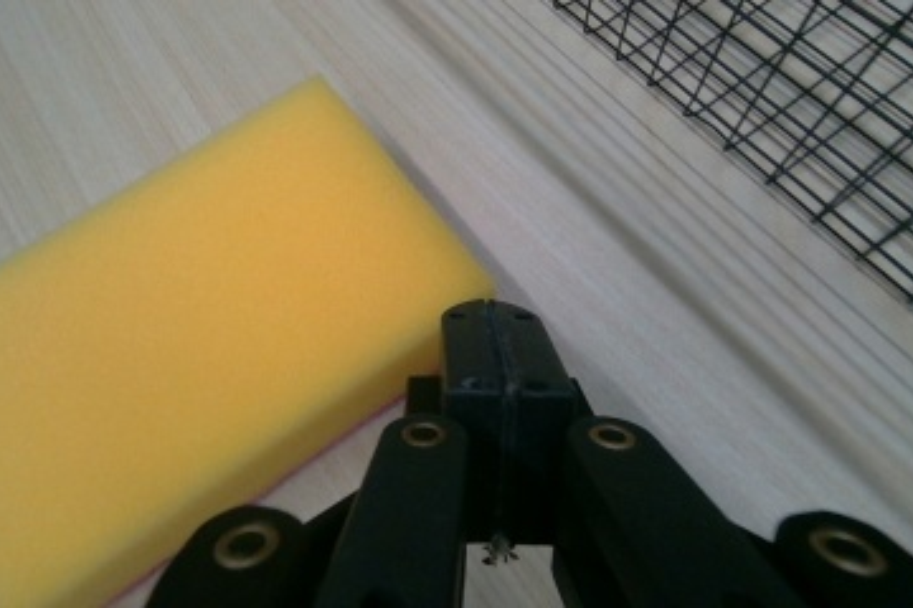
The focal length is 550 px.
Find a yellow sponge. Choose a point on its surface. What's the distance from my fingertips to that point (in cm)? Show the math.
Where the fingertips would meet: pixel (473, 335), depth: about 11.2 cm
Yellow sponge: pixel (171, 348), depth: about 11.4 cm
Ahead = object depth - fingertip depth = 11.4 - 11.2 = 0.2 cm
Right of the fingertips: about -6.2 cm
Down from the fingertips: about 0.3 cm
Straight-line distance = sqrt(ahead^2 + right^2 + down^2) = sqrt(0.2^2 + (-6.2)^2 + 0.3^2) = 6.2 cm
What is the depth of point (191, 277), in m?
0.119
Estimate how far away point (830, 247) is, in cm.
13.0
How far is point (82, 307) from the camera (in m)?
0.119
